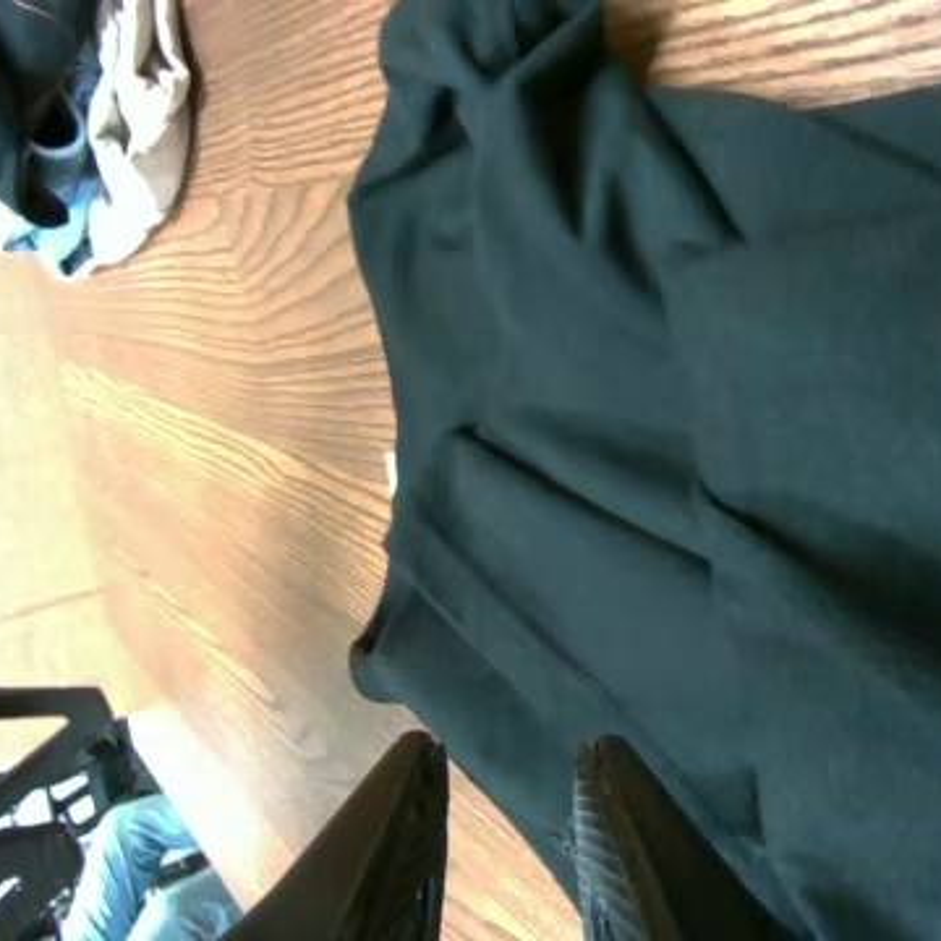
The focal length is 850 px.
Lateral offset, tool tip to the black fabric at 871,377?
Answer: 69 millimetres right
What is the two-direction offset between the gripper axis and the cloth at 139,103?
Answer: 178 millimetres left / 62 millimetres up
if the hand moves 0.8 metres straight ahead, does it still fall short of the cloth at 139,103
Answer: no
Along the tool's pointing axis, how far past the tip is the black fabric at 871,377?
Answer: ~82 millimetres
